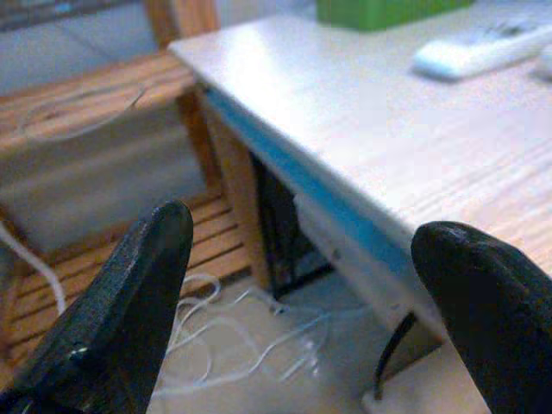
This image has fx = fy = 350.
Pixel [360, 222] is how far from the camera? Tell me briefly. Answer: Estimated at 7.5 inches.
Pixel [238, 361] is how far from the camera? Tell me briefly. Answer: Estimated at 33.0 inches.
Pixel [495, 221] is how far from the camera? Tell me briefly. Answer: Estimated at 5.4 inches.
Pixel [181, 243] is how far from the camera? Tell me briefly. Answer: Estimated at 3.7 inches.
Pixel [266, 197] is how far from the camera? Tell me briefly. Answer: Estimated at 29.1 inches.
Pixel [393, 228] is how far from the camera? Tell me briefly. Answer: Estimated at 5.8 inches.
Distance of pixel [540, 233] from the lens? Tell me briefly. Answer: 5.1 inches from the camera.
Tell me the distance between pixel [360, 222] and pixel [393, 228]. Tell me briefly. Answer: Approximately 1.7 inches.
